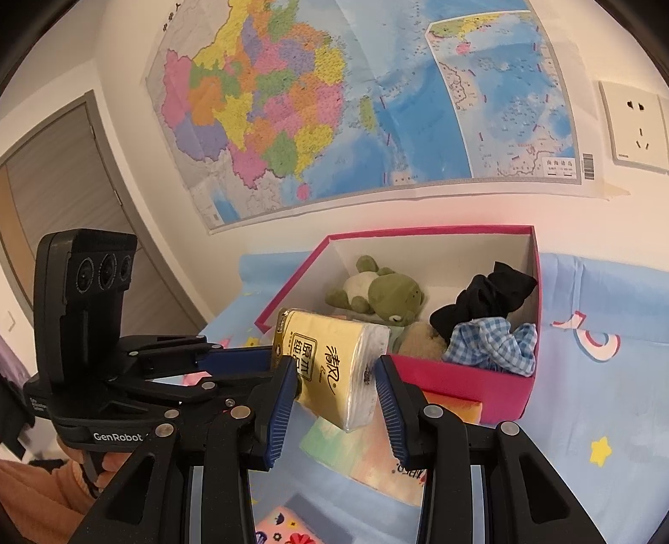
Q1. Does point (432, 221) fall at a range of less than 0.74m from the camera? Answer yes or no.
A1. yes

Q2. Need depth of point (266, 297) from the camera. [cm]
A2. ~54.8cm

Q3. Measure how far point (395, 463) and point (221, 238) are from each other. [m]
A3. ~0.767m

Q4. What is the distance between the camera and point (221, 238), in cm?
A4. ~75.5cm

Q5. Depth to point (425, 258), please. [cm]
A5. ~31.9cm

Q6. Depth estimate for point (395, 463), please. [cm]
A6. ~13.9cm

